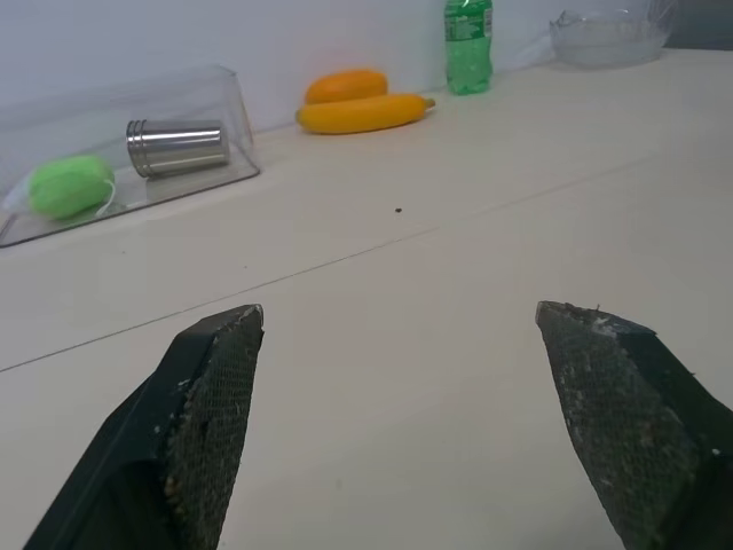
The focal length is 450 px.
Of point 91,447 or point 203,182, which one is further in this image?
point 203,182

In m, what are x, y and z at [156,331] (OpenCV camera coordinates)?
(-0.115, 0.029, 0.248)

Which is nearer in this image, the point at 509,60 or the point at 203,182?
the point at 203,182

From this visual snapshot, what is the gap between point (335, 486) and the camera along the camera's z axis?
13.1 centimetres

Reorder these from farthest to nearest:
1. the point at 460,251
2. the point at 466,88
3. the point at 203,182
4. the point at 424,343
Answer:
the point at 466,88
the point at 203,182
the point at 460,251
the point at 424,343

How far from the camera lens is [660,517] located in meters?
0.063

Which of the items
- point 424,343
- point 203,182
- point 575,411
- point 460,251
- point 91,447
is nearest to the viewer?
point 91,447

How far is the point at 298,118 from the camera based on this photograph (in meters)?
0.560

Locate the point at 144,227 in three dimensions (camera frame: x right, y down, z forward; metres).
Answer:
(-0.188, -0.043, 0.384)

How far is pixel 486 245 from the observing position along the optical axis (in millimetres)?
271

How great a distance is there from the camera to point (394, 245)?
288 millimetres

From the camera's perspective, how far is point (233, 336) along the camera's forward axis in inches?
3.32

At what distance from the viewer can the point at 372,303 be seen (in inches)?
9.37

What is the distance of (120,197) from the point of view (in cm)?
44.6

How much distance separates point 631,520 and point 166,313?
0.249 metres

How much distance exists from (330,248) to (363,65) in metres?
0.428

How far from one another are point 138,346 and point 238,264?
8.4cm

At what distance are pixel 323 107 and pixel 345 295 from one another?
370 mm

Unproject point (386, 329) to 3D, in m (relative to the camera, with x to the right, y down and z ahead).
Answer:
(0.010, 0.024, 0.217)

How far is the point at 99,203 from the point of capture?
427 mm

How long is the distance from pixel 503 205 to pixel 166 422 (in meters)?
0.289

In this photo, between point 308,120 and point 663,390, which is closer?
point 663,390

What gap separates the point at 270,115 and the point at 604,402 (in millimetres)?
597
